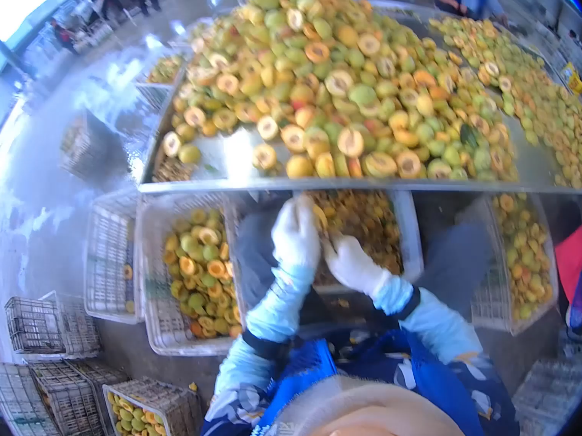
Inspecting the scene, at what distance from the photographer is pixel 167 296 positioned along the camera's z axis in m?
0.74

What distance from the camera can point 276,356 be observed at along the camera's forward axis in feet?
1.12

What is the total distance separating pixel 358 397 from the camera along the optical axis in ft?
0.62

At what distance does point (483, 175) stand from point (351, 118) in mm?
367

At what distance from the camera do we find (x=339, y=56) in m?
0.49

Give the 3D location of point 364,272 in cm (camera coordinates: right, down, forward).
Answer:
(11.3, 8.5, 34.4)

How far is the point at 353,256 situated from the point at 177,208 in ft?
2.22

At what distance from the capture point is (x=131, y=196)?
792mm

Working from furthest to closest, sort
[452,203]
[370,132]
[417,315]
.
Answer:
1. [452,203]
2. [370,132]
3. [417,315]

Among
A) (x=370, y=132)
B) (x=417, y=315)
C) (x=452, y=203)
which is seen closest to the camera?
(x=417, y=315)

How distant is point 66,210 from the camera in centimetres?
104.6

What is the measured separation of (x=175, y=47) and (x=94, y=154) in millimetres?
899

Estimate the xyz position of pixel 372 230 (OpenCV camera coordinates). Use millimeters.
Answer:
(249, 40, 691)

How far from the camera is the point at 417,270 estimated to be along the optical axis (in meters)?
0.56

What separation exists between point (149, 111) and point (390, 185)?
1526mm

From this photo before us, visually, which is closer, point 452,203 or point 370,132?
point 370,132

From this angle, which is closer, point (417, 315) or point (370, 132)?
point (417, 315)

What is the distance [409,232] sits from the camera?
611 mm

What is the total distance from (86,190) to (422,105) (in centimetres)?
179.7

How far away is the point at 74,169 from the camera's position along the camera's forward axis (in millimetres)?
1070

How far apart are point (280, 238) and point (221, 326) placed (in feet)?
1.99

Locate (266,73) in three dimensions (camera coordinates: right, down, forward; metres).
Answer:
(-0.060, -0.373, 0.520)
